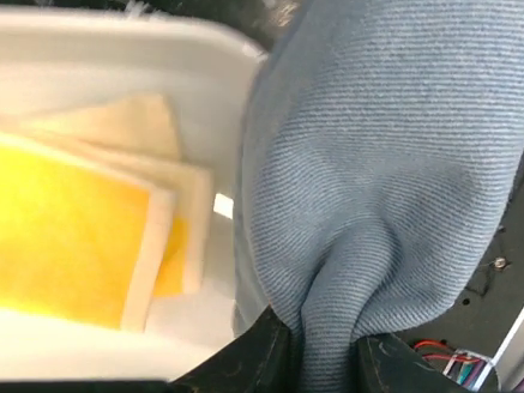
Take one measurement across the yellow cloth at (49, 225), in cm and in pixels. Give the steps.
True size: about 11.3 cm
Edge pixels: (36, 312), (60, 153)
Size in the image = sqrt((60 - 36)^2 + (312 - 153)^2) = 161 px
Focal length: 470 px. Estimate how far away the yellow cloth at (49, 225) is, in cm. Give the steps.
Distance = focal length * true size / size in the image = 470 * 11.3 / 161 = 33.0 cm
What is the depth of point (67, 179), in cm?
30.3
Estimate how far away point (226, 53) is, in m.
0.241
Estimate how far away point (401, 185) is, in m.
0.102
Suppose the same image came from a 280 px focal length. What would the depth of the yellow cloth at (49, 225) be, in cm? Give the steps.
Distance = focal length * true size / size in the image = 280 * 11.3 / 161 = 19.7 cm
